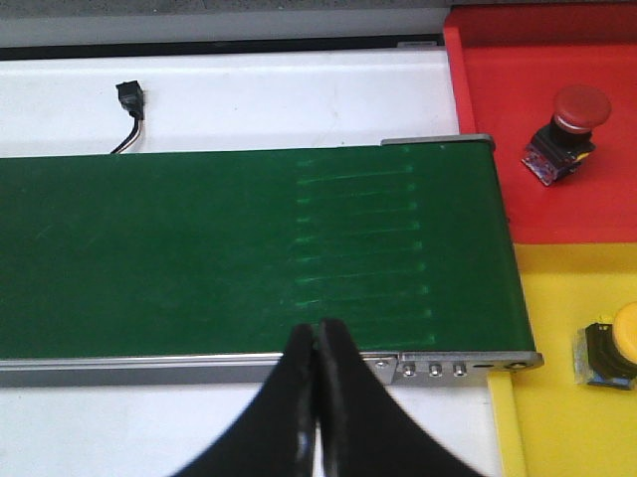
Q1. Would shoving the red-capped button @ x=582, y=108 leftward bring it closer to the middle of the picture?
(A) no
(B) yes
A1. (B) yes

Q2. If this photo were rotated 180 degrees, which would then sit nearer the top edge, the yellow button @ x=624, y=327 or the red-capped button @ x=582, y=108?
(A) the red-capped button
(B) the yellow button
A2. (B) the yellow button

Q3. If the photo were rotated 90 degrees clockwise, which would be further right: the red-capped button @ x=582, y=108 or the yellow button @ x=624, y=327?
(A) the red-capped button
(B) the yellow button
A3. (A) the red-capped button

